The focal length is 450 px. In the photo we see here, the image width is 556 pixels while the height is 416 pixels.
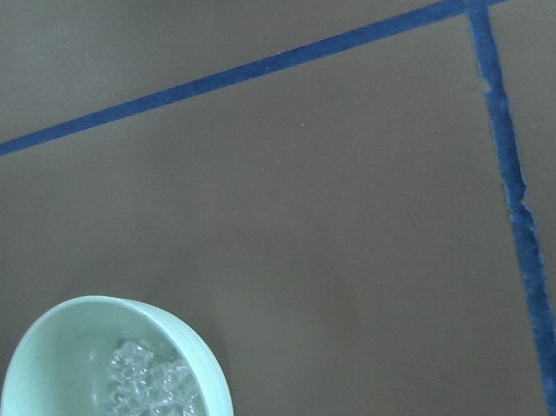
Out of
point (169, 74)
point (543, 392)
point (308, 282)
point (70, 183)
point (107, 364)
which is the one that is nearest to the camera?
point (543, 392)

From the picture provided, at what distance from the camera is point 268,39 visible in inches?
10.46

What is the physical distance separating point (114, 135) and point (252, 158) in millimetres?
105

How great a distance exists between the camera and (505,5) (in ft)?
0.714

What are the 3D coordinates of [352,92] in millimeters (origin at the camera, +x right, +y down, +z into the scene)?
(40, -63, 244)

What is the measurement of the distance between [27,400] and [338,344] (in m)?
0.176

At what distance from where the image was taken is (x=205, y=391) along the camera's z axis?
20.3cm

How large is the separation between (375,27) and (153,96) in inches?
5.75

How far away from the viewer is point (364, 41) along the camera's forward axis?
0.243m

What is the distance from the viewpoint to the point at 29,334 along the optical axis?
0.789 feet

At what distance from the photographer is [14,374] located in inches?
9.69

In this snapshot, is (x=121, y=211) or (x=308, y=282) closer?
(x=308, y=282)

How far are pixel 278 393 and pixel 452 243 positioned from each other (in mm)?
124

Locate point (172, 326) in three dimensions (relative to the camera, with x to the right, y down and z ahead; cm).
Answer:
(-5.2, 5.8, 22.1)

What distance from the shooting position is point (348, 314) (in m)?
0.236

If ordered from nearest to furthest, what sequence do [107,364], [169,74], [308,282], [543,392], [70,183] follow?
[543,392] < [308,282] < [107,364] < [169,74] < [70,183]

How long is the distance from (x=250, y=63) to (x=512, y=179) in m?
0.159

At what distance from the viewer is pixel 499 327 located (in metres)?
0.208

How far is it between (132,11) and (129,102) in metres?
0.063

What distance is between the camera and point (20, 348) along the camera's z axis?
24.3cm

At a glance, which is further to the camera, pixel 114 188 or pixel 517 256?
pixel 114 188

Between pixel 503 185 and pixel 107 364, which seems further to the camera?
pixel 107 364

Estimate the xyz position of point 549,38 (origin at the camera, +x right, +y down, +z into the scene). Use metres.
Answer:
(0.128, -0.080, 0.209)
